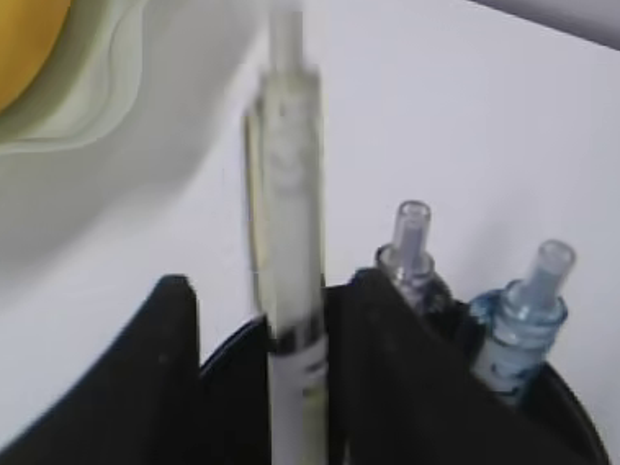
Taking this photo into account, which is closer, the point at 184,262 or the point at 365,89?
the point at 184,262

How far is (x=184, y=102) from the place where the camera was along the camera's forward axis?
0.295 metres

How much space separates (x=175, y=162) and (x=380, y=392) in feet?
0.663

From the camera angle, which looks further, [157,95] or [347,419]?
[157,95]

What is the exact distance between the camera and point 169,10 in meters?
0.313

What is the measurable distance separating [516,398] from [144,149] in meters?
0.185

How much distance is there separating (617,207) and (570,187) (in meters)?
0.015

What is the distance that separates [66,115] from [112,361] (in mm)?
231

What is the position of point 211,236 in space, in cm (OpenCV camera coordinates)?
(-3.3, 0.1, 26.6)

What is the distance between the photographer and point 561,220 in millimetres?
256

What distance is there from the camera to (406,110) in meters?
0.284

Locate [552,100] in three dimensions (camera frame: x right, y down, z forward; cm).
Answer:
(8.3, -4.5, 27.7)

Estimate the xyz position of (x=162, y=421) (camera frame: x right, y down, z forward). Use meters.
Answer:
(-0.017, 0.021, 0.092)

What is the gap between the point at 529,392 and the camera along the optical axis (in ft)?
0.461

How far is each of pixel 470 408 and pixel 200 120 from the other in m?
0.222

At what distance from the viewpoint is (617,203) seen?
0.829ft

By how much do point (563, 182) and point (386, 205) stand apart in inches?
2.23

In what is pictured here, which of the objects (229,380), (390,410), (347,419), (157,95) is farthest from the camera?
(157,95)

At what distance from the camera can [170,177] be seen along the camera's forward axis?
28.0 cm

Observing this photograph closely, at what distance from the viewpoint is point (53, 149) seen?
0.252 metres

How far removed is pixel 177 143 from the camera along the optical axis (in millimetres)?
287

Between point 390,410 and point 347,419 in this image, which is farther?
point 347,419

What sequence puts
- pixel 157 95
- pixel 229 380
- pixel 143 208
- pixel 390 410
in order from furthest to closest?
pixel 157 95 > pixel 143 208 > pixel 229 380 > pixel 390 410
